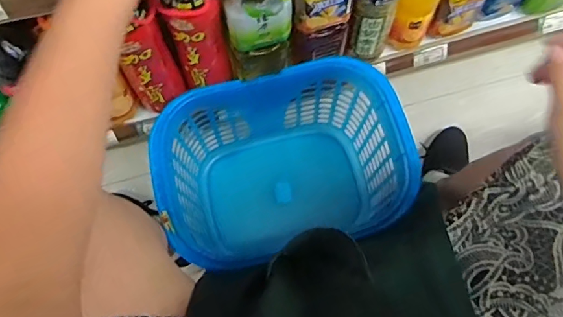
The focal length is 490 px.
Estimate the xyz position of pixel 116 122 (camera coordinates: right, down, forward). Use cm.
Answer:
(-29.6, -6.5, 87.2)

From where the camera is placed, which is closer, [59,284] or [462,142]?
[59,284]

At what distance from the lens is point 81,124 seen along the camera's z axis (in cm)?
32.2

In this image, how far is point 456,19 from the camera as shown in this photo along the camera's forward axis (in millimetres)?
890

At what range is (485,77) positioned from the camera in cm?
110.2

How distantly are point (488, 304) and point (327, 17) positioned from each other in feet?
1.560

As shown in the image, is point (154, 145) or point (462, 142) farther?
point (462, 142)

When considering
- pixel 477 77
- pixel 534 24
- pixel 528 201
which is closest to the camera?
pixel 528 201

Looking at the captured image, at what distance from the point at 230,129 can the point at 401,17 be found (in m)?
0.380

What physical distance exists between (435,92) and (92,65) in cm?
97.7

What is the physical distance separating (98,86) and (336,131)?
0.736 m

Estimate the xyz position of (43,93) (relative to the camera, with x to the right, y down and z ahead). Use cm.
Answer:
(-15.1, -4.2, 30.9)

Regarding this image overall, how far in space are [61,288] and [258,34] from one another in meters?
0.523

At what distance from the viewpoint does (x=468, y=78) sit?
111.7 cm

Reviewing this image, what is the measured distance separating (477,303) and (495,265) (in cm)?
4.7

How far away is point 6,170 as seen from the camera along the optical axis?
0.294m

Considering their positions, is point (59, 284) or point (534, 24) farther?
point (534, 24)

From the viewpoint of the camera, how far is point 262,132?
3.321ft

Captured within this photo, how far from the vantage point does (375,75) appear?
815 millimetres

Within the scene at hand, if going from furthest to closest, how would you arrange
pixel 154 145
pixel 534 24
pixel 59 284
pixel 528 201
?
pixel 534 24 > pixel 154 145 > pixel 528 201 > pixel 59 284

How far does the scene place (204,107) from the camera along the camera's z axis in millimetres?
863

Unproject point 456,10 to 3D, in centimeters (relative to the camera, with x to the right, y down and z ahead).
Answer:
(31.2, -26.4, 86.7)

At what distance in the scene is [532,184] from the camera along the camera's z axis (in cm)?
53.4
